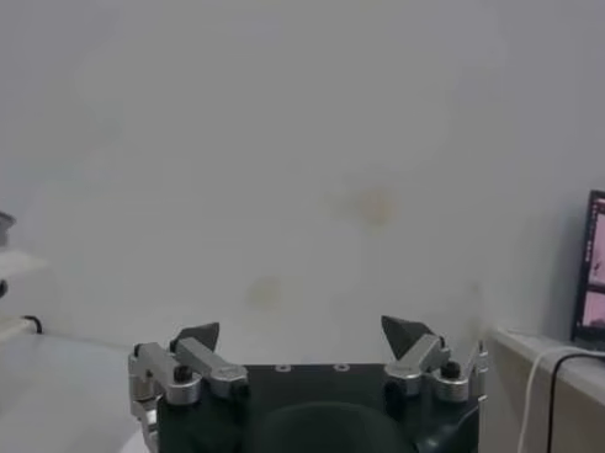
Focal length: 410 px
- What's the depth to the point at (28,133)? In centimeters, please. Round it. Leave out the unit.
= 68
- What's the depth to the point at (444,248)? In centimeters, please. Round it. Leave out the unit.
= 70
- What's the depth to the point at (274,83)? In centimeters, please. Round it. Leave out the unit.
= 67
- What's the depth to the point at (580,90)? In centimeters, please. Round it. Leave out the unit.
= 70
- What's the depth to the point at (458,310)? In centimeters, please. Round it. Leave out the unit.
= 71
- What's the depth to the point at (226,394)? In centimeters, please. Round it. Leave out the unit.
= 15
